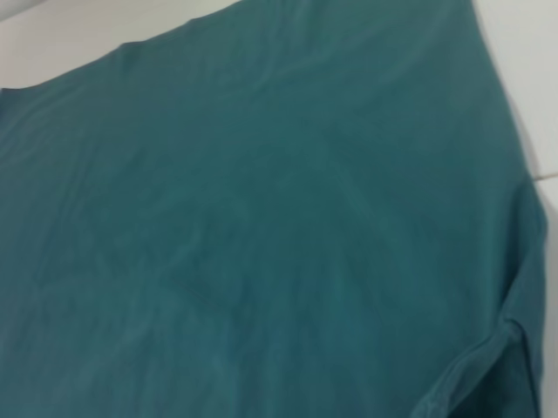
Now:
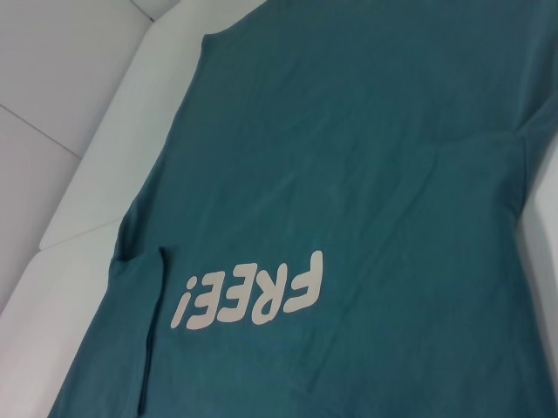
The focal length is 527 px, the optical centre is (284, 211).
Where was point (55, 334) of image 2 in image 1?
out of view
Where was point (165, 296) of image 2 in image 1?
out of view
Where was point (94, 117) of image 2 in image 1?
out of view
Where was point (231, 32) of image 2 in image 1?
[40, 90]
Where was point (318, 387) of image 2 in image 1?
out of view
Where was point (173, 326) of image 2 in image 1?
out of view
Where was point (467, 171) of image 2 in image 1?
[434, 366]
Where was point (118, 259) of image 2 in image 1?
out of view
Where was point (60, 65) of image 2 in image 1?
out of view
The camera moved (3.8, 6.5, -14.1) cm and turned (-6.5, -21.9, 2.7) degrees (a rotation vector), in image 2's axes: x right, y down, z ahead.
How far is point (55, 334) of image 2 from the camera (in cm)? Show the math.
In image 1: out of view, so can't triangulate
Depth by eye: about 66.7 cm
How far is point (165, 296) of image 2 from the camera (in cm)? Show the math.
In image 1: out of view, so can't triangulate
Depth by eye: about 52.3 cm
